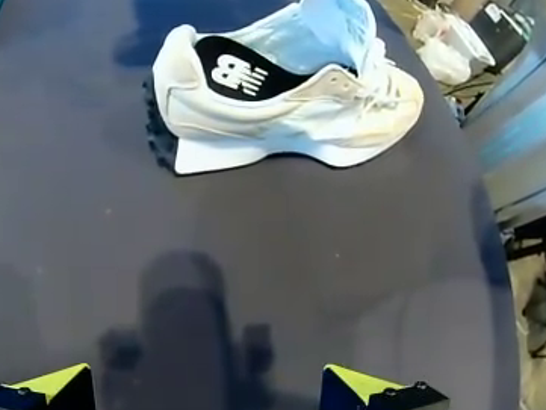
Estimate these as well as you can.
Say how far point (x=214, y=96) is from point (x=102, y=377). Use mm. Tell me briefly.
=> Taking depth into account, point (x=214, y=96) and point (x=102, y=377) are 229 mm apart.
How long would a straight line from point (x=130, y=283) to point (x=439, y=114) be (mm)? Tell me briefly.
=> The distance from point (x=130, y=283) to point (x=439, y=114) is 445 mm.
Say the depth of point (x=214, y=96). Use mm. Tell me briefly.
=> The z-distance from the camera to point (x=214, y=96) is 205 mm.
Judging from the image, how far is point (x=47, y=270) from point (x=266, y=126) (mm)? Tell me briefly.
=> Point (x=47, y=270) and point (x=266, y=126) are 214 mm apart.
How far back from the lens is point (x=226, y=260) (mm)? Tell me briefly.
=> Seen from the camera, point (x=226, y=260) lies at a depth of 258 mm.
